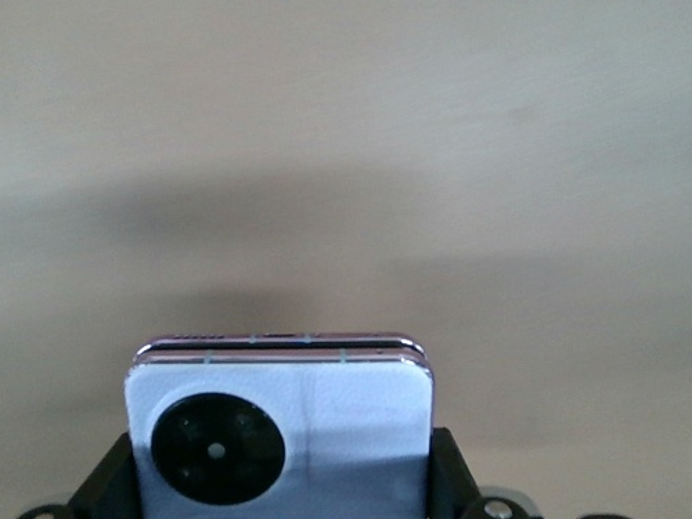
**Would point (418, 377) be farther from the viewpoint than point (436, 60)? Yes or no?**
No

**Please compute the straight-line distance between point (46, 334) and point (328, 301). Report lengths in centimetres.**
13.1 centimeters

**Point (299, 216) is how far from the camera in centimetres?**
22.7 centimeters

**How far into the scene is point (580, 184), counting from the camera in centimetres?**
22.2 centimeters

**how far away is point (533, 363) from the camera in this shot
Report lengths in centimetres.**
23.6 centimeters

**How far do you reckon point (533, 363) is from point (580, 184) in centimetres?**
7.8 centimeters

**Under 43 centimeters from the camera, point (46, 334)? Yes or no?**
Yes

